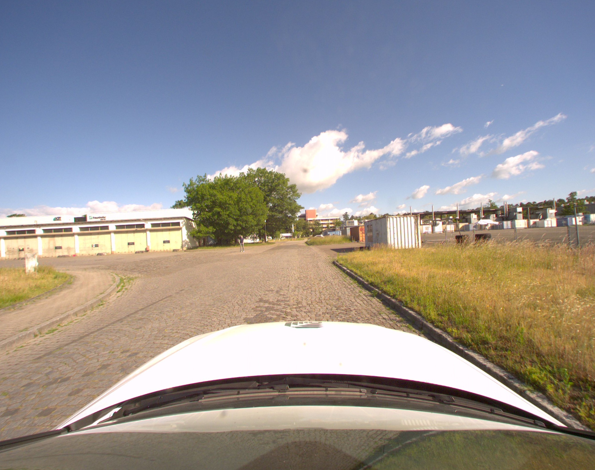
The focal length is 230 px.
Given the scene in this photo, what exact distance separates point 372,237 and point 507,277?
601 inches

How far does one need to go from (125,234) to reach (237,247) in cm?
1851

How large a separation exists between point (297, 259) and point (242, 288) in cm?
804

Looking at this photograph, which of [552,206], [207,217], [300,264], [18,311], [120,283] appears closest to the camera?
[18,311]

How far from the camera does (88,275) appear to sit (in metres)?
11.9

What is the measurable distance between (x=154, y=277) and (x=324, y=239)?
29.5 m

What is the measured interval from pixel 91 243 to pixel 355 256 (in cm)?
4649

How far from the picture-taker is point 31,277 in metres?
9.50

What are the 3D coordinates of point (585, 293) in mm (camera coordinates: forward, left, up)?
(3640, -4663, -935)

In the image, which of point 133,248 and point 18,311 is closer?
point 18,311

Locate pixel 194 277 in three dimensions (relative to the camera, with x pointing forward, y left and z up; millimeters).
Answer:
(9985, 4495, -1796)

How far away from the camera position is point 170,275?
1115cm

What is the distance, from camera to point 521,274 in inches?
202

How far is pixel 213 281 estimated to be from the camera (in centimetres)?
853

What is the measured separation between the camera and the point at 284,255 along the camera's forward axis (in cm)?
1822

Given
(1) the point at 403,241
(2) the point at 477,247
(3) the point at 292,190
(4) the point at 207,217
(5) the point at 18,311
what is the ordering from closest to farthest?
(5) the point at 18,311, (2) the point at 477,247, (1) the point at 403,241, (4) the point at 207,217, (3) the point at 292,190

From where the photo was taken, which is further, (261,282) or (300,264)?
(300,264)

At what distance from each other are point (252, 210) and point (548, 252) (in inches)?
1376

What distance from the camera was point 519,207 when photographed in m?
70.2

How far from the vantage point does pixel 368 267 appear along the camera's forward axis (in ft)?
27.9

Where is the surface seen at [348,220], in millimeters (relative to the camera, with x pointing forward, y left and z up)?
(70152, -15506, 4392)

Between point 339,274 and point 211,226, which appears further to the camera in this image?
point 211,226

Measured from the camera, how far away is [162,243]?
1528 inches
